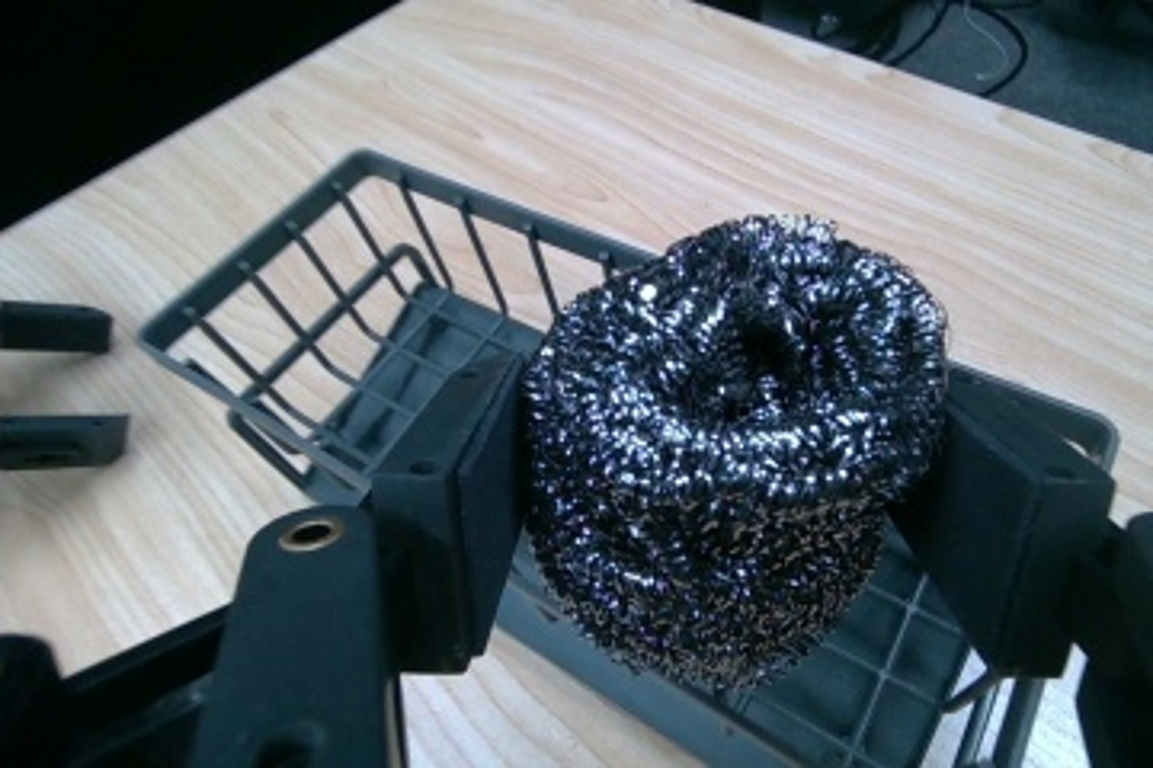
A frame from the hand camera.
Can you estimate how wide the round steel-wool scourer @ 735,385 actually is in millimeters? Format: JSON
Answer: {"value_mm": 47}
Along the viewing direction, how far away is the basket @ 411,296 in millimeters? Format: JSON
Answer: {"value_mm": 263}
